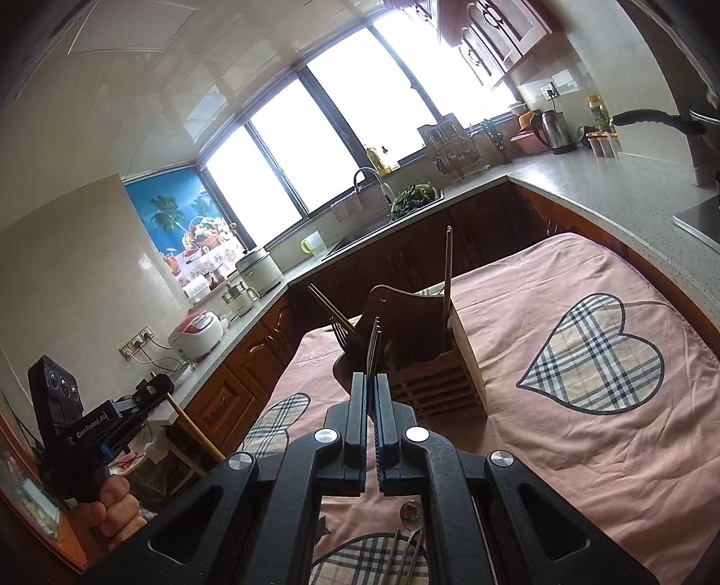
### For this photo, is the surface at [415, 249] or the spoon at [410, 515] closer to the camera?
spoon at [410, 515]

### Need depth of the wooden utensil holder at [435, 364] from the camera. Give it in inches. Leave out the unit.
10.9

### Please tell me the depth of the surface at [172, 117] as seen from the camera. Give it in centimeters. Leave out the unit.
122.1

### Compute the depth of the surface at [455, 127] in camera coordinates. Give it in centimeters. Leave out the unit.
137.1

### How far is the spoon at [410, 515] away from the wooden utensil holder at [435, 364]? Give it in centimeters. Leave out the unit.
16.8

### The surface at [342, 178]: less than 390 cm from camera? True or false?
true

